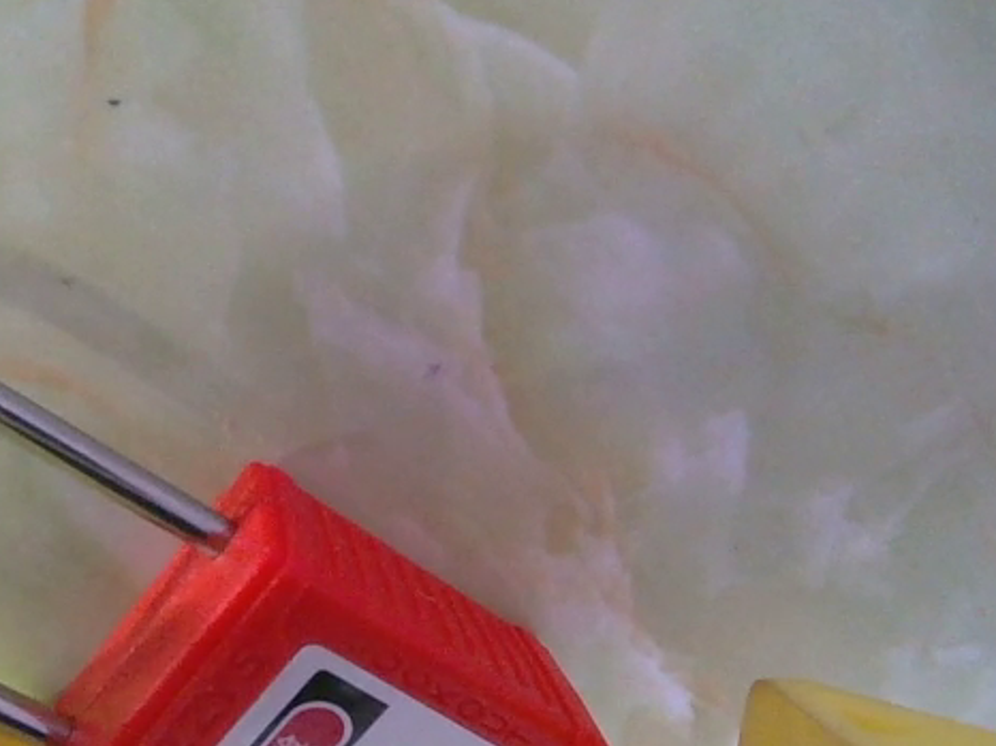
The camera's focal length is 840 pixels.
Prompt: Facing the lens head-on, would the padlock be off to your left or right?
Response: right

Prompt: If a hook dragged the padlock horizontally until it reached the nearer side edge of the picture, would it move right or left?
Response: left

